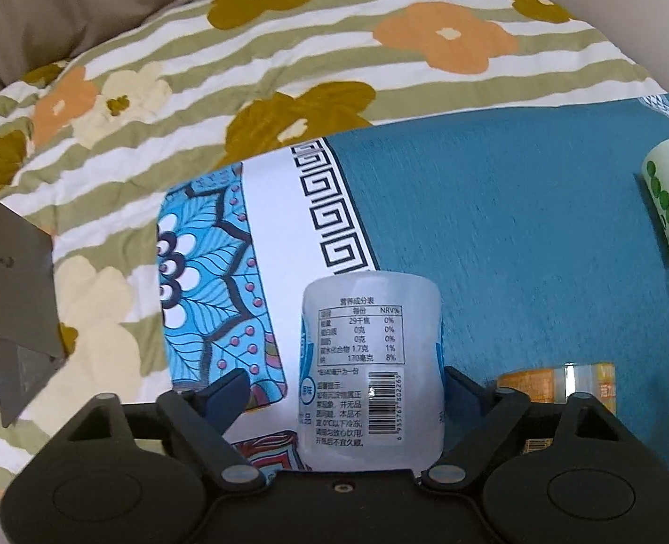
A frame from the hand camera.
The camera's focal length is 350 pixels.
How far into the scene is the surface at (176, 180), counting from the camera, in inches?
~18.8 inches.
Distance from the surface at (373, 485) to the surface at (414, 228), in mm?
~162 millimeters.
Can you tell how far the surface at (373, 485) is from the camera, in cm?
~5.7 centimeters.
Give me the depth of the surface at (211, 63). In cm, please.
~58.6 centimeters.
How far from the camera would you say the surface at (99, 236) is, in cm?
~45.6 centimeters.
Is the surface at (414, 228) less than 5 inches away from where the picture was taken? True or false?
False.
